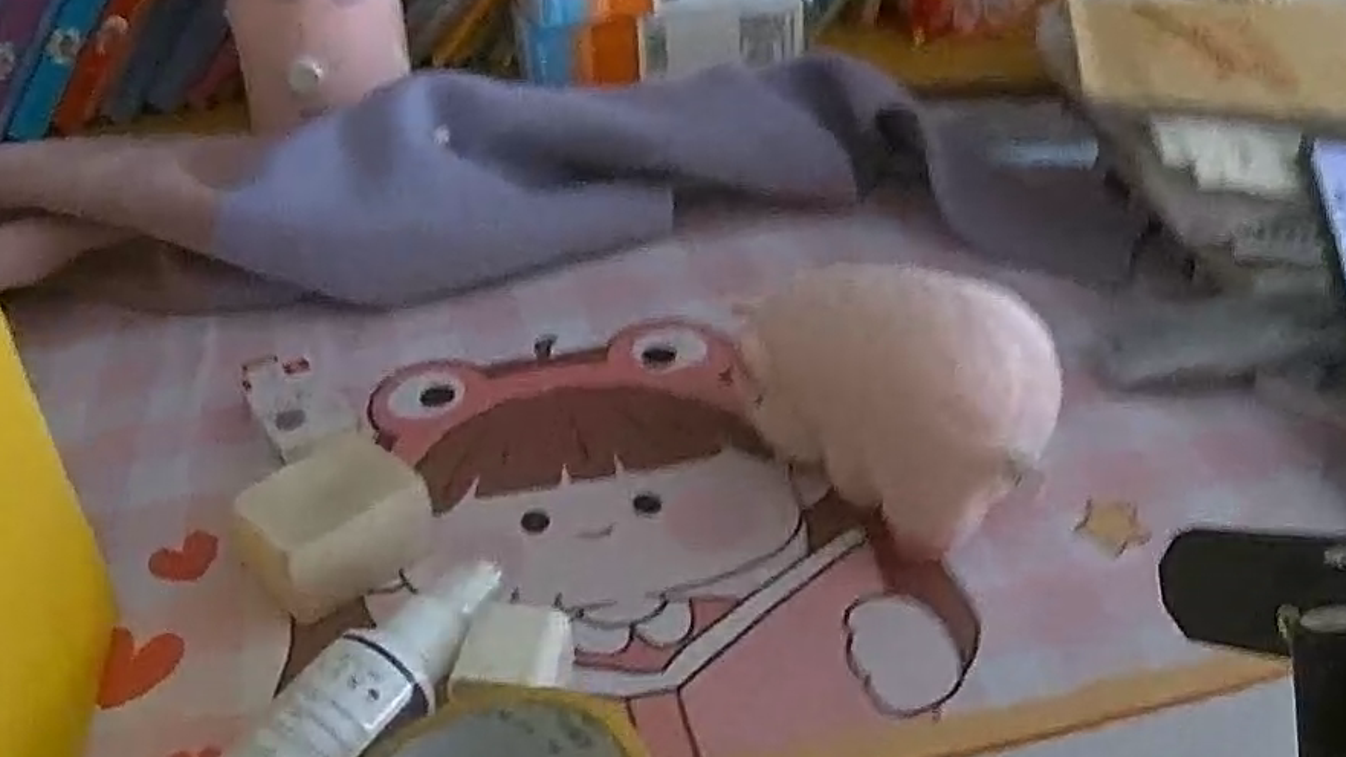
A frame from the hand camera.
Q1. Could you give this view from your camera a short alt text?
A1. A cluttered desk with a pink checked cartoon mat, assorted small items on it and a purple-grey cloth behind them.

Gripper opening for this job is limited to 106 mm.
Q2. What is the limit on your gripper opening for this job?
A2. 106 mm

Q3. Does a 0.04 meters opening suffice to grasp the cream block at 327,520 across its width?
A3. no

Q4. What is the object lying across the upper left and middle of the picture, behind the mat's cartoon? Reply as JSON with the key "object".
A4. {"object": "purple-grey cloth"}

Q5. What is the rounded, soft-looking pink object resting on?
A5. It is resting on the pink checked mat, partly covering the printed cartoon girl.

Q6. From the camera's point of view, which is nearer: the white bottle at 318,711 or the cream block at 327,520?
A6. the white bottle

